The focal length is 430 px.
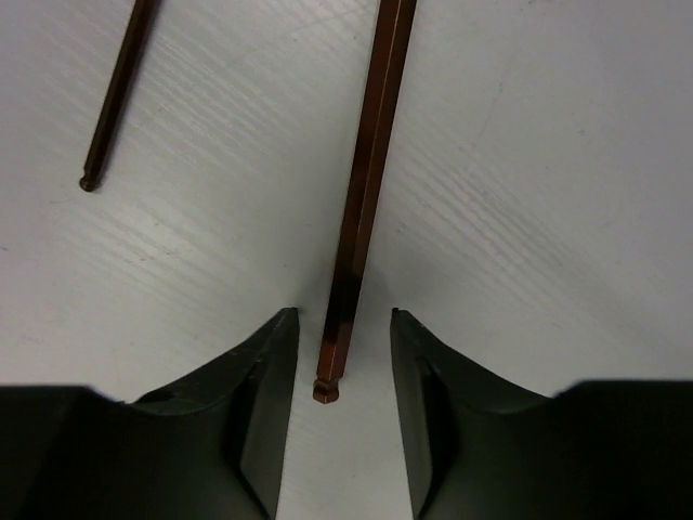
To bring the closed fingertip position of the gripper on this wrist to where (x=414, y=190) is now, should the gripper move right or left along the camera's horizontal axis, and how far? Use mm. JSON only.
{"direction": "right", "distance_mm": 23}

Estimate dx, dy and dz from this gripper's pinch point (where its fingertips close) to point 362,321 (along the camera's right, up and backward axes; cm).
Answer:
(0.7, -0.2, -0.8)

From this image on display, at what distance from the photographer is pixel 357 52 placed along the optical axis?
12.5 cm

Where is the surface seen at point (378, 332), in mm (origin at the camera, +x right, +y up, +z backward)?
(13, -27, -159)

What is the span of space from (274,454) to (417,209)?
0.283 ft

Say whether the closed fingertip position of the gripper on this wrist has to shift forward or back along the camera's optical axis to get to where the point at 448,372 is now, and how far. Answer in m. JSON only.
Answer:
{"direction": "back", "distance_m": 0.062}

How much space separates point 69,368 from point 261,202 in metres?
0.097

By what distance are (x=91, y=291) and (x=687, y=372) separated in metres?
0.234

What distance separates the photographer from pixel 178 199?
0.450 feet

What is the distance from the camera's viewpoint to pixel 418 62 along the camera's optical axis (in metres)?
0.127

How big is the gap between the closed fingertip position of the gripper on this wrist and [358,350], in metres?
0.020

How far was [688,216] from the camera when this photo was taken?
5.91 inches

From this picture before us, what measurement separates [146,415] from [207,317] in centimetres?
11.3

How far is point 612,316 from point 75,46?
203 millimetres

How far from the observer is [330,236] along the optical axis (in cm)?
14.5

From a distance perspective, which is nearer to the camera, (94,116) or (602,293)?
(94,116)

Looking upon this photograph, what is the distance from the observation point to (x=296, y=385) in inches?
6.51

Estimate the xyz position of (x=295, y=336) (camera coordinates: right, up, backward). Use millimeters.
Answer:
(-15, -25, -139)

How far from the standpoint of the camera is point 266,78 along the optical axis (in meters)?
0.126

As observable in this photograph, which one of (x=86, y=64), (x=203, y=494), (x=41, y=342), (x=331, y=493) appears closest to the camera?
(x=203, y=494)

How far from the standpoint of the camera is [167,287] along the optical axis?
0.148 metres

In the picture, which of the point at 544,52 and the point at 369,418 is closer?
the point at 544,52

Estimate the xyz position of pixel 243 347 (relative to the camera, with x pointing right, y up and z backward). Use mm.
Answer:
(-24, -22, -104)

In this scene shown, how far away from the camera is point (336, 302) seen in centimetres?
14.9

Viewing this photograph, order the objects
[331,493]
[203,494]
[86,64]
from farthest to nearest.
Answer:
[331,493] > [86,64] > [203,494]

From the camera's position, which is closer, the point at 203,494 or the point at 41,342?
the point at 203,494

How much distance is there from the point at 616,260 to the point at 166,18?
169 mm
